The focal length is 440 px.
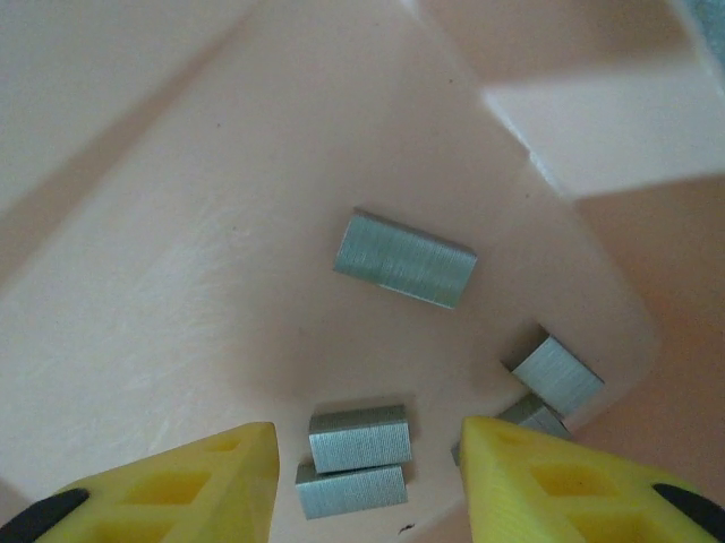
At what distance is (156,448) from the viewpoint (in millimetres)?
110

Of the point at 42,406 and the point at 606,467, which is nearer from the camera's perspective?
the point at 606,467

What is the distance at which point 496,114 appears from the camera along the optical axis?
3.37 inches

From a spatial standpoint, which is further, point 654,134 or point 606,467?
point 654,134

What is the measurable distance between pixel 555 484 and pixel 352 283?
5.3cm

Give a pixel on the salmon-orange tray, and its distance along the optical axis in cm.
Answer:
[193,283], 9.6 cm

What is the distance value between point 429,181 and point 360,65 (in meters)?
0.03

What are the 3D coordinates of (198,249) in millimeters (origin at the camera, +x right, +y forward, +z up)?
(-35, 94, 5)

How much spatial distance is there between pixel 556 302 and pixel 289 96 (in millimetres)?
71

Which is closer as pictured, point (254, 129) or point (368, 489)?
point (254, 129)

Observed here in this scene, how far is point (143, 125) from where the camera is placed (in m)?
0.09

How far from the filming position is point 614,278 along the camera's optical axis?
0.315ft

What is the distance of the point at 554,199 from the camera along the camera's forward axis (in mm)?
91

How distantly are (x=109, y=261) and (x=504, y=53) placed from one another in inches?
3.61

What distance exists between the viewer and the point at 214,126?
0.283 feet

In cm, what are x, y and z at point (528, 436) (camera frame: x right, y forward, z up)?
(3.0, 7.9, -3.0)

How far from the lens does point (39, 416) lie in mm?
107

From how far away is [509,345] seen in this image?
10.2 centimetres
